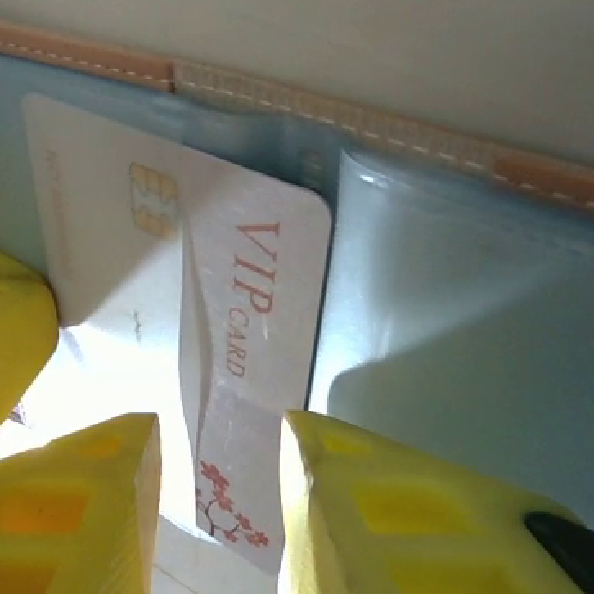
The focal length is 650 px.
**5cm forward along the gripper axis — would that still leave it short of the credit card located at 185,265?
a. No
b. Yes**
a.

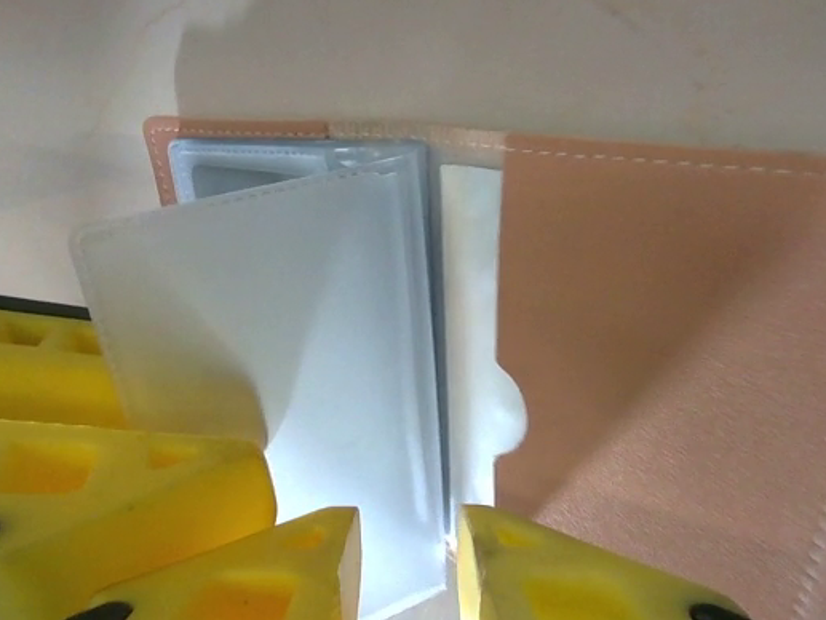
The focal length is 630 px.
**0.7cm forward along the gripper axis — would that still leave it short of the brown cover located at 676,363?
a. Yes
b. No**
a.

